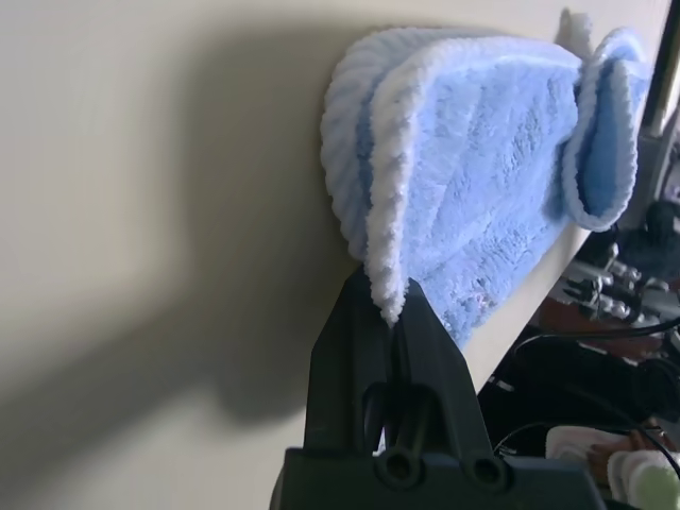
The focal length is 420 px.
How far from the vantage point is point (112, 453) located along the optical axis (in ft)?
0.300

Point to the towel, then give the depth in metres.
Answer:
(478, 159), 0.154 metres

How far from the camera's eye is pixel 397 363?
0.090m

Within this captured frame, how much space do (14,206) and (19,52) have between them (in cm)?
2.3

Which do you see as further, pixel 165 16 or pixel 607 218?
pixel 607 218

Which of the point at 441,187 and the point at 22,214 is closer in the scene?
the point at 22,214

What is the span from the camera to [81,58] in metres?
0.068

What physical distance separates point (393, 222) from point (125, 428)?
0.076 metres

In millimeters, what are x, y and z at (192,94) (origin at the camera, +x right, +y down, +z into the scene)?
(-30, -33, 83)

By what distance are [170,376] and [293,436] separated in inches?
2.31

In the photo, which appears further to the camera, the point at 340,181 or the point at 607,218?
the point at 607,218

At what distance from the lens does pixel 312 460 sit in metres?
0.062

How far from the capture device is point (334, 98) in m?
0.110

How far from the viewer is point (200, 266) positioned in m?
0.096

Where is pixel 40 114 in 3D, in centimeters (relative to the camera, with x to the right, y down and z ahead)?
(-4.8, -2.3, 6.6)

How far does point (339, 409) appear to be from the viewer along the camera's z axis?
0.255 feet

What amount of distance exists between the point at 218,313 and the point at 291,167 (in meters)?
0.042

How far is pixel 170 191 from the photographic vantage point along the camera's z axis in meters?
0.086
